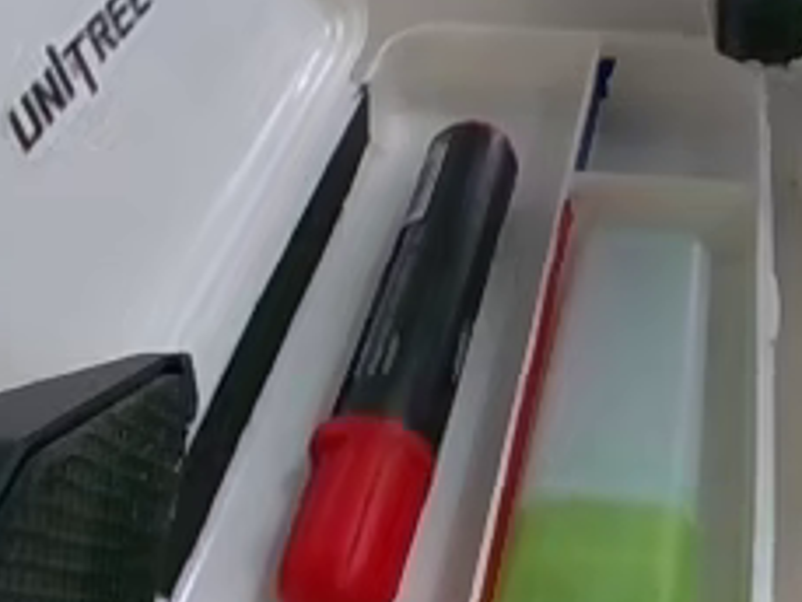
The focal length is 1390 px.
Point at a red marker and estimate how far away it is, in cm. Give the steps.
Pixel: (372, 456)
Edges: (347, 368), (455, 398)
Size in pixels = sqrt((455 - 347)^2 + (398 - 368)^2) = 112 px
True size: about 1.7 cm
Depth = focal length * true size / size in pixels = 1390 * 1.7 / 112 = 21.1 cm
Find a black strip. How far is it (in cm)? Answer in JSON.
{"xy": [239, 386], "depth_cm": 21.4}
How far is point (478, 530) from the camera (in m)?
0.20
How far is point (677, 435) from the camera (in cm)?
20.8
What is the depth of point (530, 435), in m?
0.21
